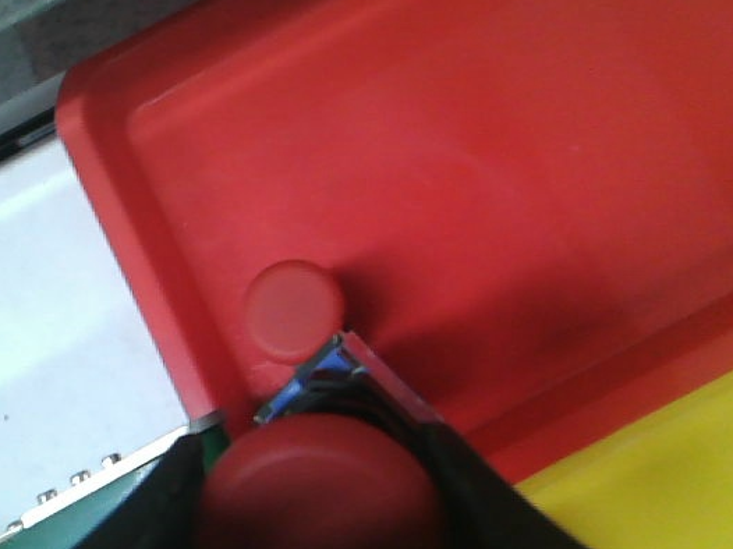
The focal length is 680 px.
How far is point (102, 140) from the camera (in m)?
0.327
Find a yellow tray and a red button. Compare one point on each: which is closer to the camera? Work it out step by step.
Yellow tray: at (666, 507), depth ~ 29.4 cm
Red button: at (323, 528), depth ~ 8.6 cm
Compare the depths: 8.6 < 29.4
Answer: red button
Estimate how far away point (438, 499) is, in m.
0.092
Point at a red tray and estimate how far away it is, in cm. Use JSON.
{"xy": [534, 160], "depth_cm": 32.2}
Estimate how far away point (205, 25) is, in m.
0.324
